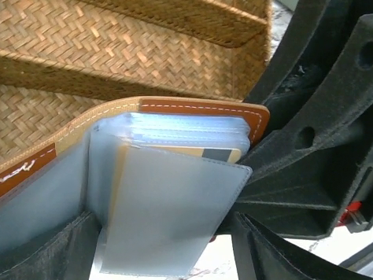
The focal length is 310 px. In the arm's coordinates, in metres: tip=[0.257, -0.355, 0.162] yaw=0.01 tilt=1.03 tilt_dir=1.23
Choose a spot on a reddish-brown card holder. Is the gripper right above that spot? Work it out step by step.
Reddish-brown card holder: pixel (190, 106)
Going straight down, the gripper lands at: (89, 211)
Gap right in the picture ≈ -0.001 m
Gap up in the picture ≈ 0.049 m
Picture right, in the arm's axes = (cos(yaw), sin(yaw)) = (cos(0.01), sin(0.01)) = (1.000, 0.010)
Picture up, in the arm's axes = (-sin(yaw), cos(yaw)) = (-0.010, 1.000)
Move = gap right * picture right + gap up * picture up = -0.001 * (1.000, 0.010) + 0.049 * (-0.010, 1.000) = (-0.001, 0.049) m
Goal = tip + move = (0.257, -0.355) + (-0.001, 0.049) = (0.256, -0.306) m
Length of the move = sqrt((-0.001)^2 + 0.049^2) = 0.049 m
Lined up (within 0.02 m)? 0.049 >= 0.02, so no
